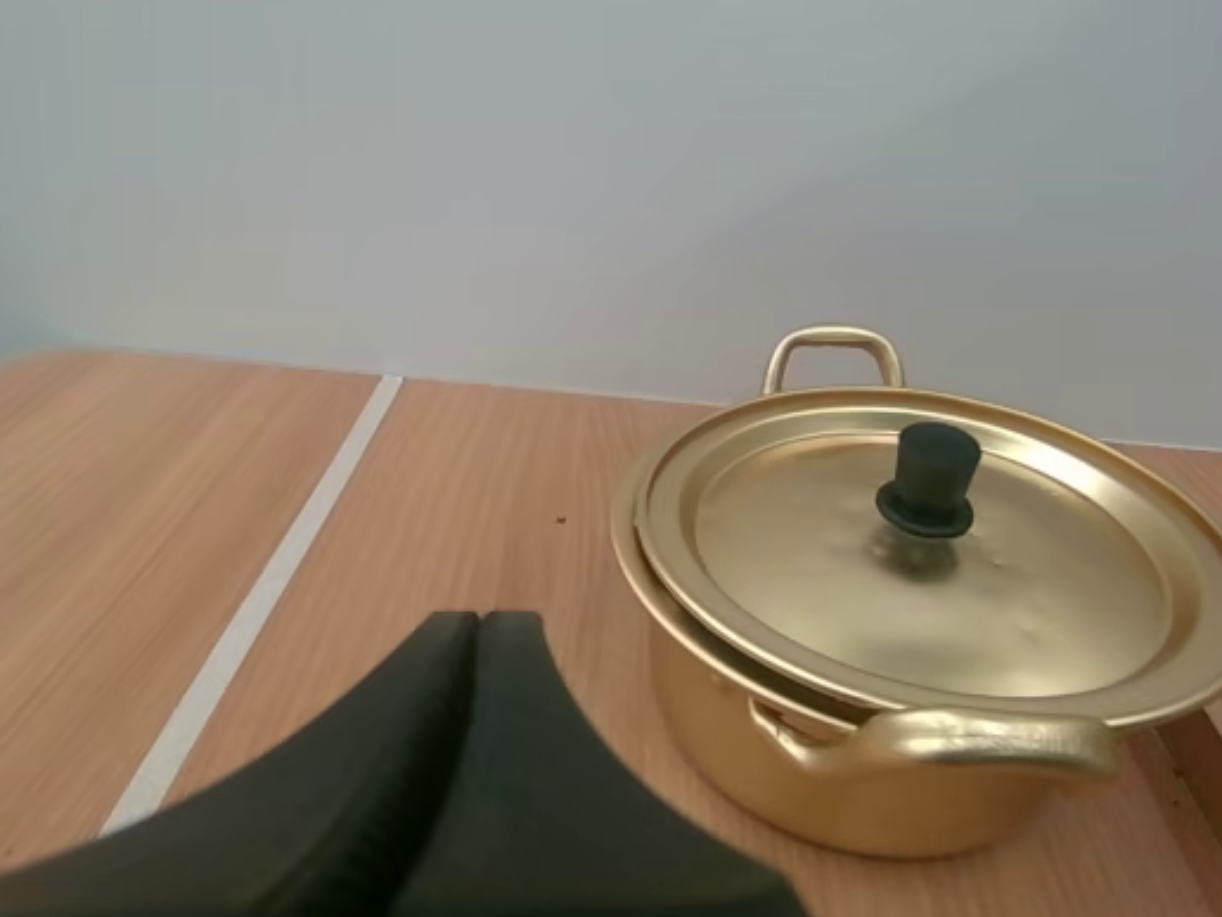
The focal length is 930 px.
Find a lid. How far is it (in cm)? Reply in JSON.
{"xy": [974, 562], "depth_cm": 26.1}
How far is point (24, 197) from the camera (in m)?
0.48
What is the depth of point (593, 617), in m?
0.35
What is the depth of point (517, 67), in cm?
41.4
